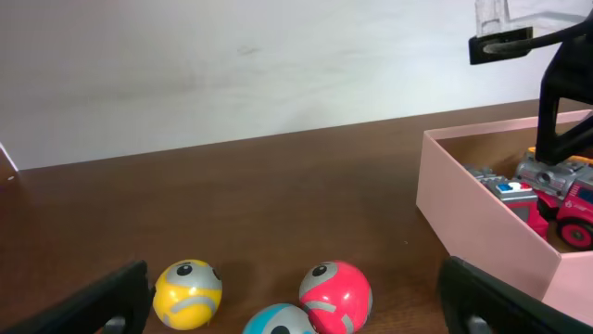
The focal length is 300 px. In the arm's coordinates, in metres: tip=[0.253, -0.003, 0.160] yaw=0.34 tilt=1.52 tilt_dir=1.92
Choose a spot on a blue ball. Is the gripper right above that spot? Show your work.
Blue ball: at (281, 319)
Where the gripper would land: below the image
Error right in the image ≈ -0.023 m
Error up in the image ≈ 0.061 m
Image right, in the arm's axes = (cos(yaw), sin(yaw)) = (cos(0.34), sin(0.34)) = (0.943, 0.333)
Image up, in the arm's axes = (-sin(yaw), cos(yaw)) = (-0.333, 0.943)
Move = error right × image right + error up × image up = -0.023 × (0.943, 0.333) + 0.061 × (-0.333, 0.943) = (-0.042, 0.050) m
New position = tip + move = (0.253, -0.003) + (-0.042, 0.050) = (0.211, 0.047) m
Distance to move = √((-0.042)² + 0.050²) = 0.065 m
Lined up (within 0.02 m)? 0.065 ≥ 0.02, so no
